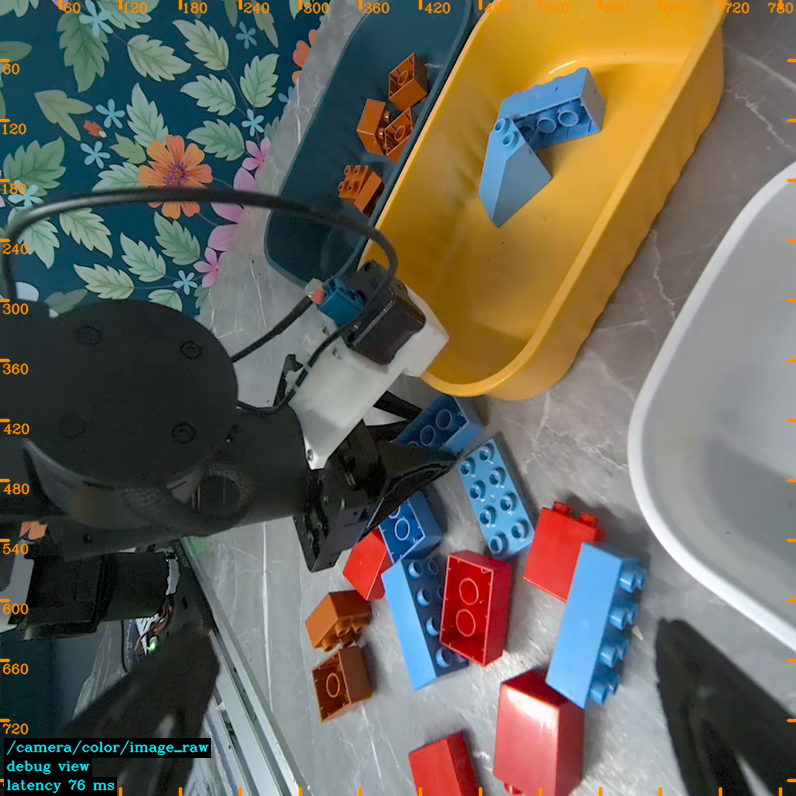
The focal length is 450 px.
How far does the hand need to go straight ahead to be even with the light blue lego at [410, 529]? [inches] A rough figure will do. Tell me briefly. Estimated 6 inches.
